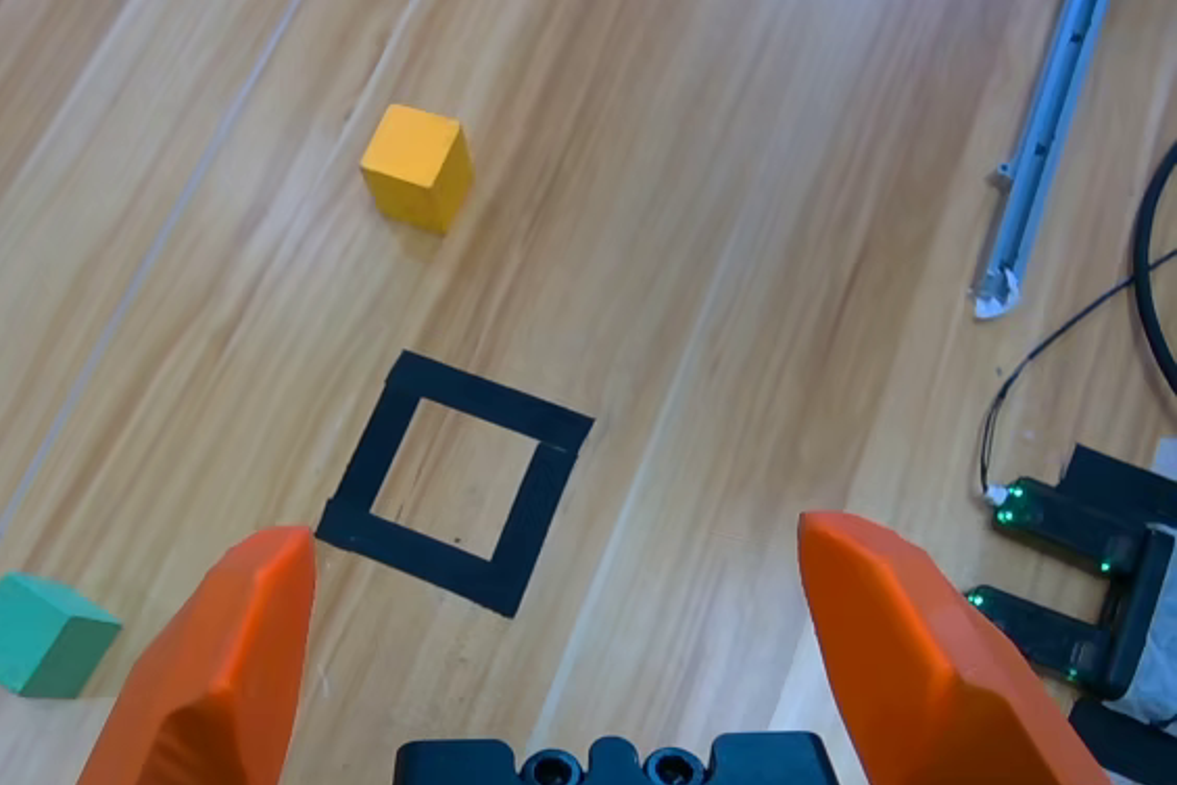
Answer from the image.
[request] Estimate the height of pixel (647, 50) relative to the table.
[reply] Approx. 0.0cm
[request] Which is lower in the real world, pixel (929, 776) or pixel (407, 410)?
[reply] Pixel (407, 410)
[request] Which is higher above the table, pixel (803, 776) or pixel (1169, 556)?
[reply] Pixel (803, 776)
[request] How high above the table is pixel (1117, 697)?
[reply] Approx. 1.5cm
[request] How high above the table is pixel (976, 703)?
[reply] Approx. 27.0cm
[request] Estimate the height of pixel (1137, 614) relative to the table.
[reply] Approx. 1.8cm
